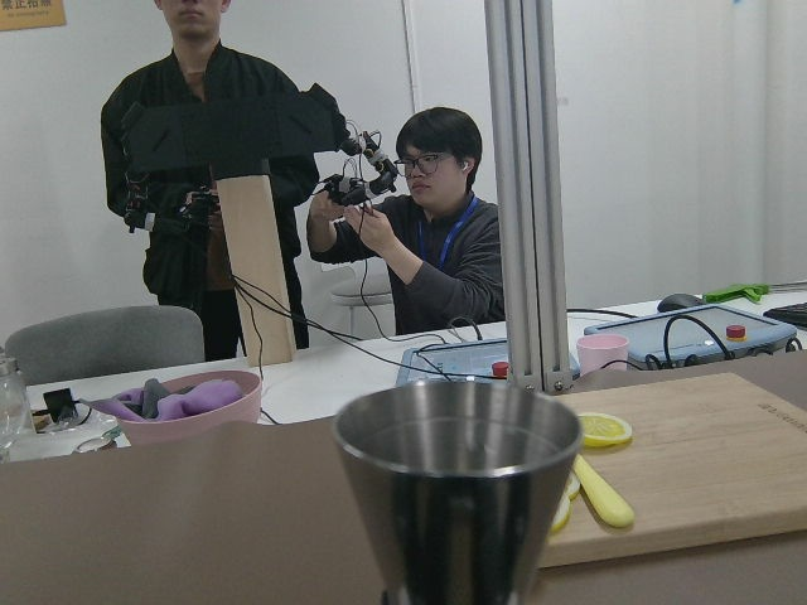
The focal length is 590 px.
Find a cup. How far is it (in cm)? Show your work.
Location: (598, 349)
Endpoints: (577, 355), (627, 349)
Size in pixels = sqrt((627 - 577)^2 + (355 - 349)^2) = 50 px
Actual size: about 7.1 cm
Depth = focal length * actual size / size in pixels = 590 * 7.1 / 50 = 83.8 cm
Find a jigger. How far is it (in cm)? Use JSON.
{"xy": [483, 450], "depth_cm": 13.3}
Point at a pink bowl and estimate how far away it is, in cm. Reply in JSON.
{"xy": [245, 410], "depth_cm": 78.7}
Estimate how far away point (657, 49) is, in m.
2.476
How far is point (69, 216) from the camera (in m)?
2.338
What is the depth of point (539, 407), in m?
0.124
